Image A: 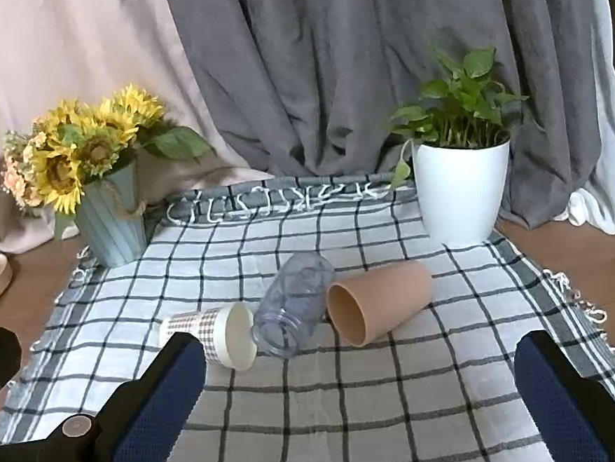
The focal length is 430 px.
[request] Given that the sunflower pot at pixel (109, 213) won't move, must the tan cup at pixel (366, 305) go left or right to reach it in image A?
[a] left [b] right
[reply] a
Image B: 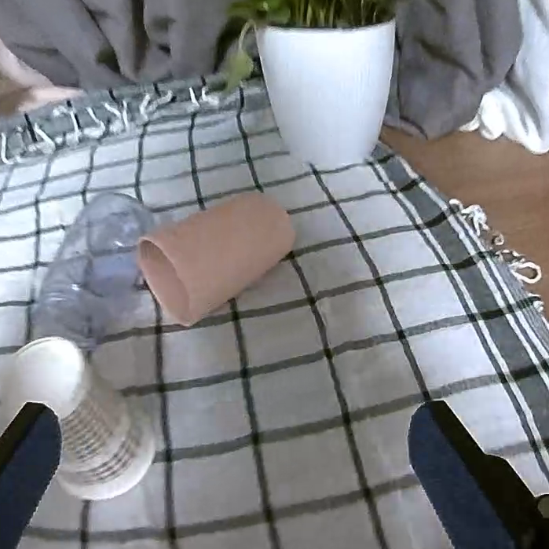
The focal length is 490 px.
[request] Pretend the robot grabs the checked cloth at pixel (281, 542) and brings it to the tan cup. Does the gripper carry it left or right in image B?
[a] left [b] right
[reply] a
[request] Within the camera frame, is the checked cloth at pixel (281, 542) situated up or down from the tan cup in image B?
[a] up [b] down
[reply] b
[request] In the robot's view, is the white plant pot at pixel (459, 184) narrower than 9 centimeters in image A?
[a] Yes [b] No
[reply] b
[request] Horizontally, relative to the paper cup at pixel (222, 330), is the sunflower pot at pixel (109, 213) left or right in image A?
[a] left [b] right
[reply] a
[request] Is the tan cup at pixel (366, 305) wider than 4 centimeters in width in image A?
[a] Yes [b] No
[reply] a
